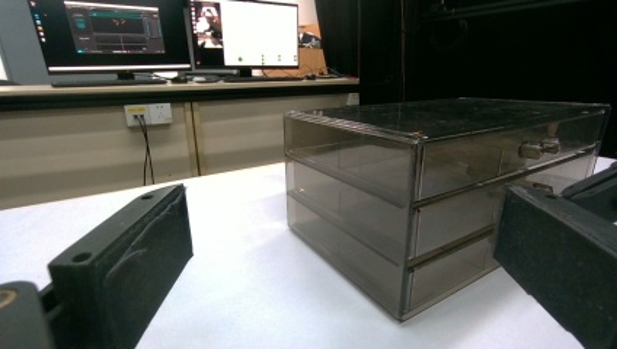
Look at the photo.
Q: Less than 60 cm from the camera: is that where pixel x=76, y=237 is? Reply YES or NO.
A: YES
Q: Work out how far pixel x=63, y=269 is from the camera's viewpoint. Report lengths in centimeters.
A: Roughly 5.0 cm
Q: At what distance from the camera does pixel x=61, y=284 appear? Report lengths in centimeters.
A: Roughly 5.1 cm
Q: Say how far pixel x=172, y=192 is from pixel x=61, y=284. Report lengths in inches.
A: Roughly 1.3 in
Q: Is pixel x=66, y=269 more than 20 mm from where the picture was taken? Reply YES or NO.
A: YES
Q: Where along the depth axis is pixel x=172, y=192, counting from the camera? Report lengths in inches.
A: Roughly 3.1 in
